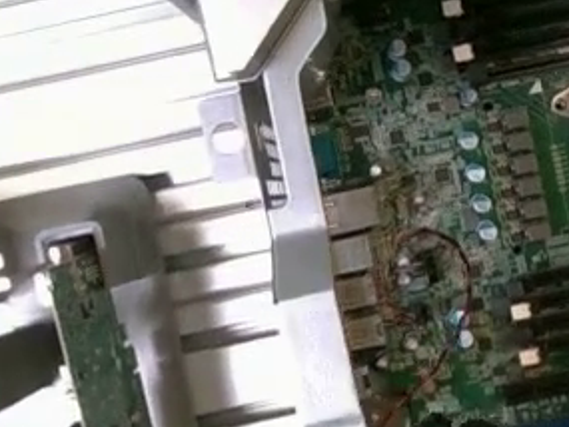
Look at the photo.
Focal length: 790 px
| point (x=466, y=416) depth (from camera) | 35.5 centimetres |
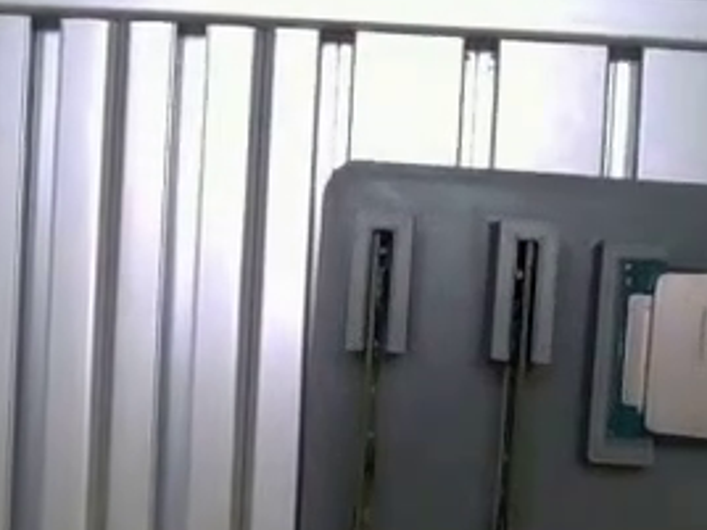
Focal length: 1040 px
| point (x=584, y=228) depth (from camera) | 27.6 centimetres |
